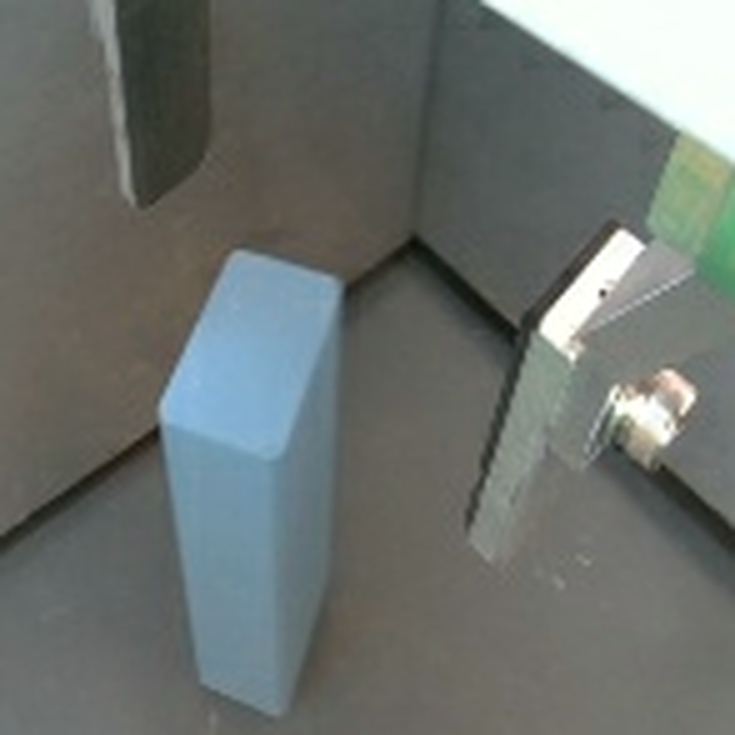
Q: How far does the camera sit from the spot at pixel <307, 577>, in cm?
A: 23.9 cm.
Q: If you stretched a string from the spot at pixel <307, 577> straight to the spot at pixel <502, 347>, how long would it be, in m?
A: 0.141 m.
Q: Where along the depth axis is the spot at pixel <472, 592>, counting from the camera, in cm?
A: 27.9 cm.
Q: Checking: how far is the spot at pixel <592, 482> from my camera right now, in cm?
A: 30.9 cm.
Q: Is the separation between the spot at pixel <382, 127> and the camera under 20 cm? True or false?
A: False.
